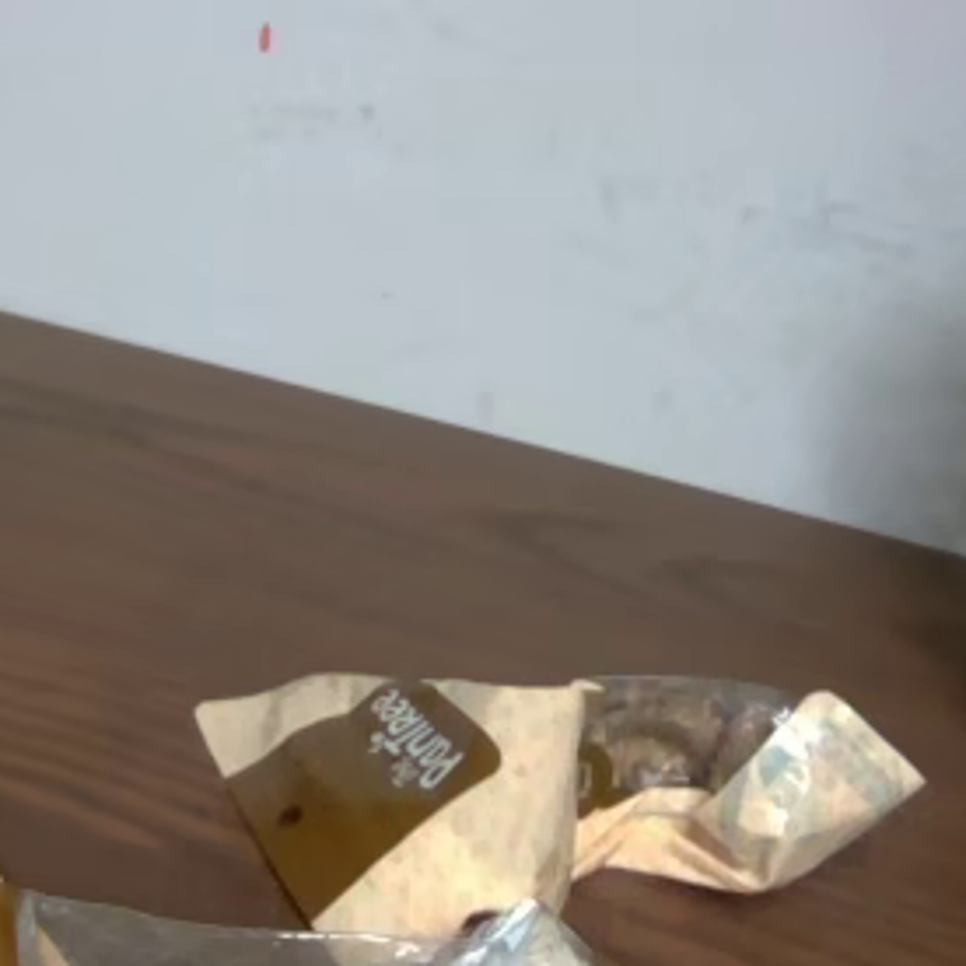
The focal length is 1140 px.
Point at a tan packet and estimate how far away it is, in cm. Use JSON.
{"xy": [442, 799], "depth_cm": 29.7}
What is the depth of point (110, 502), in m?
0.48
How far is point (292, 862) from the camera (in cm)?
30.6
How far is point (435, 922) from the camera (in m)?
0.28
